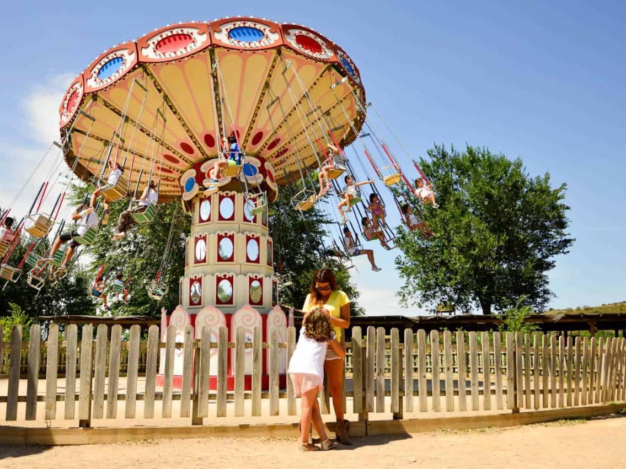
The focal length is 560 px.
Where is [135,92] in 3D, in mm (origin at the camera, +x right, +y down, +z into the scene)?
(-4010, -3211, 12740)

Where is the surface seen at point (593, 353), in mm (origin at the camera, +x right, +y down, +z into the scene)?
(4597, 1955, 9280)

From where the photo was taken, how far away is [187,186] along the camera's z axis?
14784 mm

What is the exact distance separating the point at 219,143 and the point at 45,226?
397 centimetres

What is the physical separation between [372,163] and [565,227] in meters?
23.7

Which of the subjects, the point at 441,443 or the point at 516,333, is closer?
the point at 441,443

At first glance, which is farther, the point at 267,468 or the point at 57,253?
the point at 57,253

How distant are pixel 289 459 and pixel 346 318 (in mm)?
1570

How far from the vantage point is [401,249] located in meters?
32.8

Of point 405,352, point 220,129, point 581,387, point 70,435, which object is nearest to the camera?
point 70,435

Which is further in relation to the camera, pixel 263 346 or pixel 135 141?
pixel 135 141

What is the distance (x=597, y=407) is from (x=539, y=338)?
67.0 inches

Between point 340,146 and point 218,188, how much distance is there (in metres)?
4.61

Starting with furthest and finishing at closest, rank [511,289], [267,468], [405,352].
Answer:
1. [511,289]
2. [405,352]
3. [267,468]

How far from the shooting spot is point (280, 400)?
37.7 feet

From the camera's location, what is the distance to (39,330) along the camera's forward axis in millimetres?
6492

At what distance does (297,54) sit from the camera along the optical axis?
12.2 meters

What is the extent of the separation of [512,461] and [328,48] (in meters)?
9.93

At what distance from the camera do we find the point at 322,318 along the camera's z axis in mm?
5938

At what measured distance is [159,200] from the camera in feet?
57.4

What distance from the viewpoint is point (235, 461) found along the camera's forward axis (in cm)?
543

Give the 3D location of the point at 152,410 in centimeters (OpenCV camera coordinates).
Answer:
(-187, 205, 654)

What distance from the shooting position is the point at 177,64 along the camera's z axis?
1203cm
